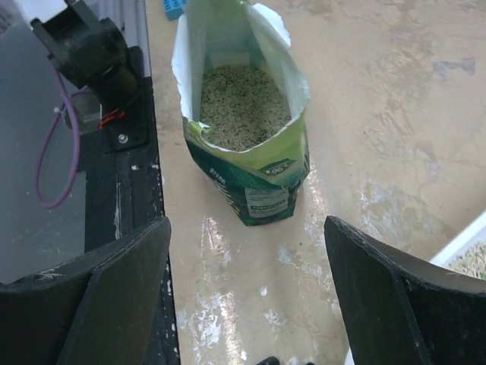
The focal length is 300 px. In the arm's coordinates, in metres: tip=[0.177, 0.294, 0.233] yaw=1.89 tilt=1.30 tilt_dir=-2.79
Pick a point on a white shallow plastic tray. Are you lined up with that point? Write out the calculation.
White shallow plastic tray: at (473, 235)
Going straight down, the gripper lands at: (275, 279)
Gap right in the picture ≈ 0.178 m
Gap up in the picture ≈ 0.022 m
Picture right, in the arm's axes = (cos(yaw), sin(yaw)) = (cos(1.89), sin(1.89)) = (-0.314, 0.949)
Picture up, in the arm's axes = (-sin(yaw), cos(yaw)) = (-0.949, -0.314)
Move = gap right × picture right + gap up × picture up = 0.178 × (-0.314, 0.949) + 0.022 × (-0.949, -0.314) = (-0.077, 0.162) m
New position = tip + move = (0.177, 0.294) + (-0.077, 0.162) = (0.100, 0.456) m
Distance to move = √((-0.077)² + 0.162²) = 0.179 m
Lined up (within 0.02 m)? 0.179 ≥ 0.02, so no
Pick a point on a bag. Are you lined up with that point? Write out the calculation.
Bag: at (220, 32)
Going straight down, the gripper lands at: (275, 279)
Gap right in the picture ≈ -0.018 m
Gap up in the picture ≈ 0.138 m
Picture right, in the arm's axes = (cos(yaw), sin(yaw)) = (cos(1.89), sin(1.89)) = (-0.314, 0.949)
Picture up, in the arm's axes = (-sin(yaw), cos(yaw)) = (-0.949, -0.314)
Move = gap right × picture right + gap up × picture up = -0.018 × (-0.314, 0.949) + 0.138 × (-0.949, -0.314) = (-0.125, -0.060) m
New position = tip + move = (0.177, 0.294) + (-0.125, -0.060) = (0.052, 0.234) m
Distance to move = √((-0.125)² + (-0.060)²) = 0.139 m
Lined up (within 0.02 m)? 0.139 ≥ 0.02, so no
